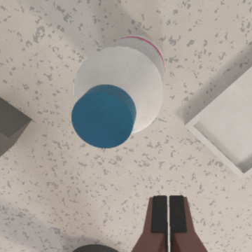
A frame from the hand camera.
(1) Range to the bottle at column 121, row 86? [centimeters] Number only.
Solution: 13
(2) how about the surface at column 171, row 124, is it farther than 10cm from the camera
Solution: yes
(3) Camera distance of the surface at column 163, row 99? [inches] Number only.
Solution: 10
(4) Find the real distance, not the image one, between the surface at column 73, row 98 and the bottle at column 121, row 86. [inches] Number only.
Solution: 6
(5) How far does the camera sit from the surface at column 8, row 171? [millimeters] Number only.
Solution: 325
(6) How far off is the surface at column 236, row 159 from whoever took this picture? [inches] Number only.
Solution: 11
